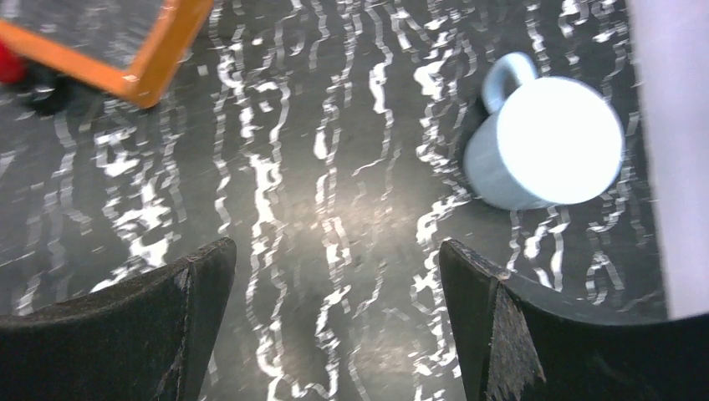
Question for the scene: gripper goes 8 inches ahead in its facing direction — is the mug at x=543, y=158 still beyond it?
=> no
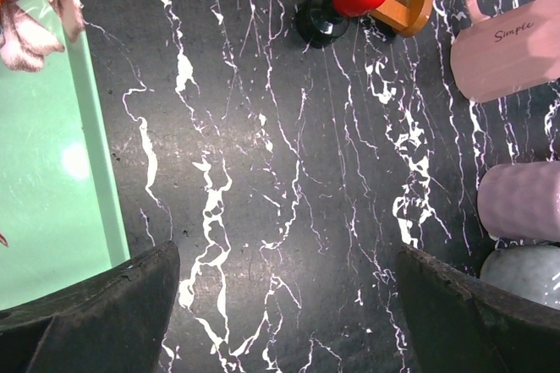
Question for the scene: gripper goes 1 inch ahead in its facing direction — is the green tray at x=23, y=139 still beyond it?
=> yes
